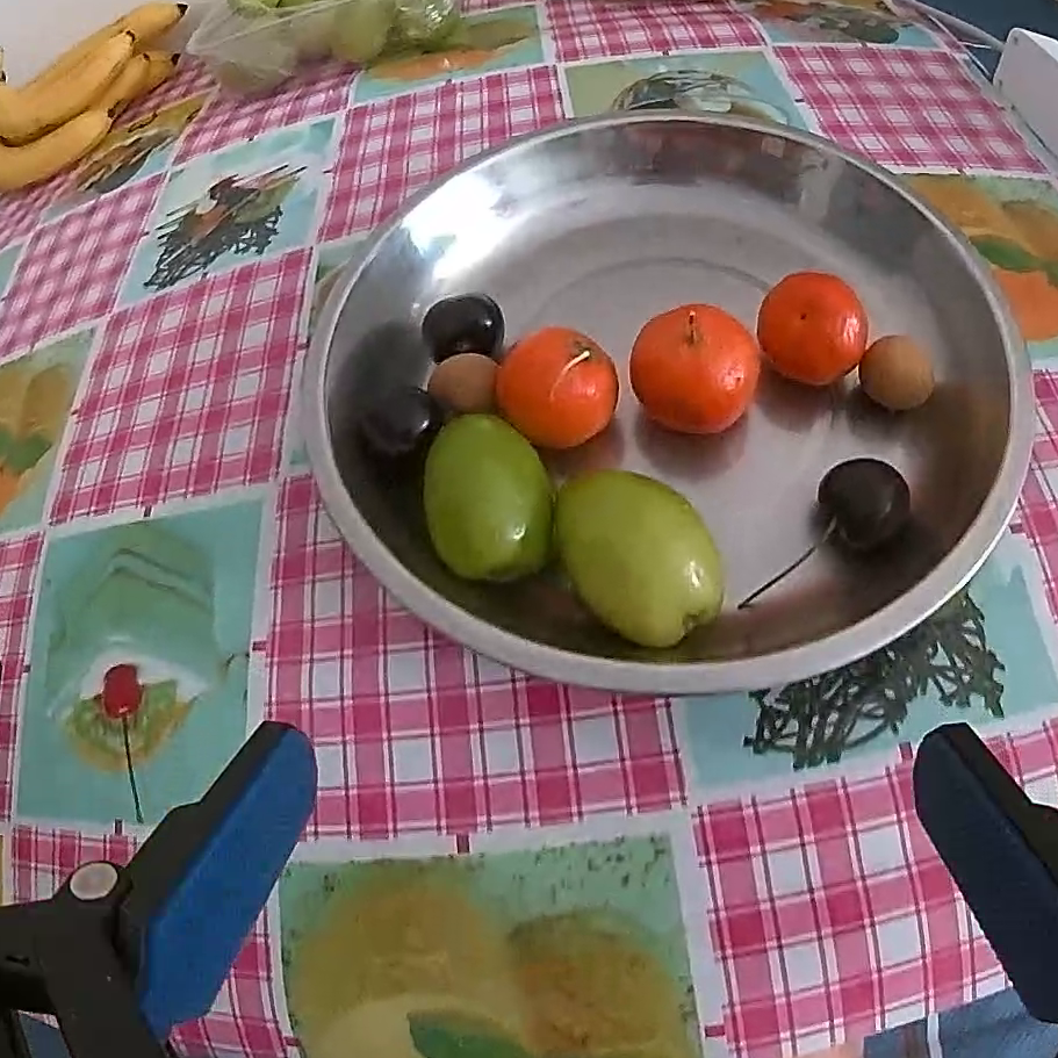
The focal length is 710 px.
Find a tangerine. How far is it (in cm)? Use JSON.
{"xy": [693, 364], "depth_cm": 20.1}
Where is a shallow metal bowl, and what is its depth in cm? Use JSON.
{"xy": [610, 222], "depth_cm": 27.2}
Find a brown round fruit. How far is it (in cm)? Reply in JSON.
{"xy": [893, 368], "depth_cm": 21.1}
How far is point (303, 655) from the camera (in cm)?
20.2
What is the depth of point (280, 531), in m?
0.22
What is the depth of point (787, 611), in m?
0.19
